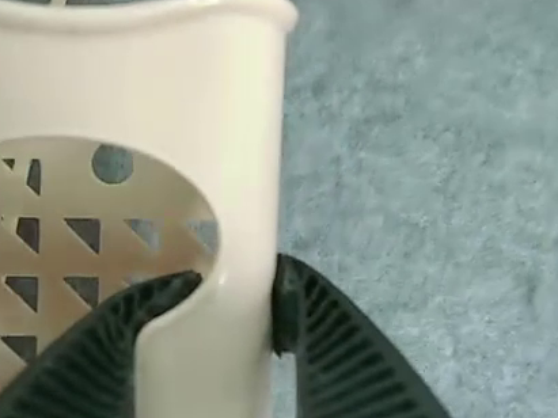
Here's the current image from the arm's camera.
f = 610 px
The surface at (329, 300) lies at roughly 11.5 centimeters from the camera.
The estimated depth of the surface at (368, 21) from the camera is 25.6 centimeters.
The distance from the surface at (444, 345) to the surface at (344, 246) is 5.3 centimeters.
Looking through the camera, the surface at (344, 246) is about 24.4 centimeters away.
In camera coordinates, the surface at (481, 225) has a depth of 25.0 centimeters.
In this image, the depth of the surface at (488, 314) is roughly 24.6 centimeters.
